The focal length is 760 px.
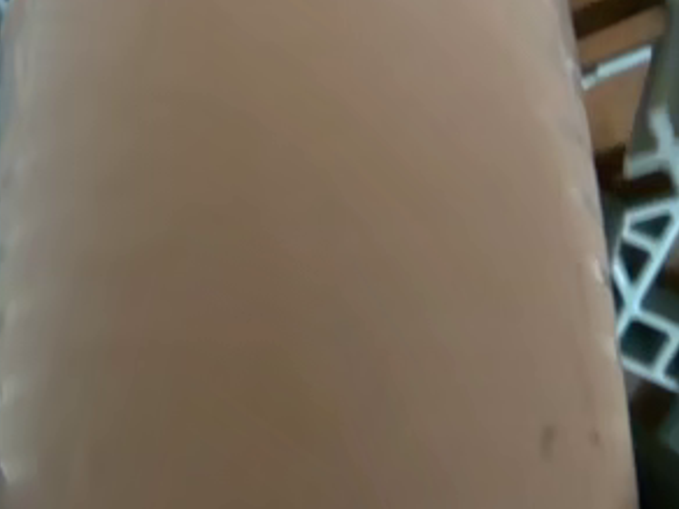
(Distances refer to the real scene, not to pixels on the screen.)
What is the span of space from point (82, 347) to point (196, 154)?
19mm

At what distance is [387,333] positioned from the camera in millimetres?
63

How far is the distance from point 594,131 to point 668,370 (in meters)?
0.069

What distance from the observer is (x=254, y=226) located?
0.207 ft

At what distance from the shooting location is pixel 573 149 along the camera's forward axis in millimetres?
82

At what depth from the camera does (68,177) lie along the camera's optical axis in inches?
2.73

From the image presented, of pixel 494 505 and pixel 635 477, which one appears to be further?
pixel 635 477

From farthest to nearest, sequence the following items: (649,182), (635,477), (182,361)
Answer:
(649,182)
(635,477)
(182,361)

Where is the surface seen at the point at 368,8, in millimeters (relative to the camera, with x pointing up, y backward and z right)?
(22, -67, 3)

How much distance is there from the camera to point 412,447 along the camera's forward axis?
0.202 ft

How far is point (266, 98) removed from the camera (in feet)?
0.212

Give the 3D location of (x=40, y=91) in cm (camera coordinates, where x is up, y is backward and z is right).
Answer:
(1.6, -7.4, -3.0)

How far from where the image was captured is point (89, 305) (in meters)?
0.066

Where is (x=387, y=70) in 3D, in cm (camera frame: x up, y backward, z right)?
(1.7, -6.7, 0.4)

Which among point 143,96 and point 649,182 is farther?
point 649,182

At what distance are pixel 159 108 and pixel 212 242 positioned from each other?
0.043ft

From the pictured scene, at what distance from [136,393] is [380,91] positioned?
3.3 cm

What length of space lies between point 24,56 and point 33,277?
2.4 centimetres

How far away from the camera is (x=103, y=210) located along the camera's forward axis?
6.6 cm

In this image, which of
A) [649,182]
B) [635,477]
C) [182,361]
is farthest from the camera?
[649,182]

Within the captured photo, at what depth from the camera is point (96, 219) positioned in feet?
0.219

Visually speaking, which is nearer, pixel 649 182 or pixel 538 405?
pixel 538 405
